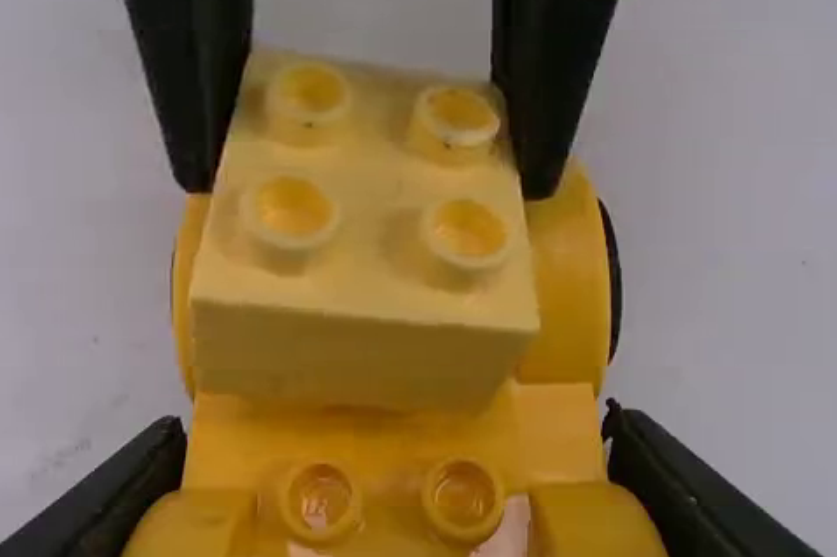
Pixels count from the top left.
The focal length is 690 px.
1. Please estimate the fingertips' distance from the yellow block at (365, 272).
0.038 metres
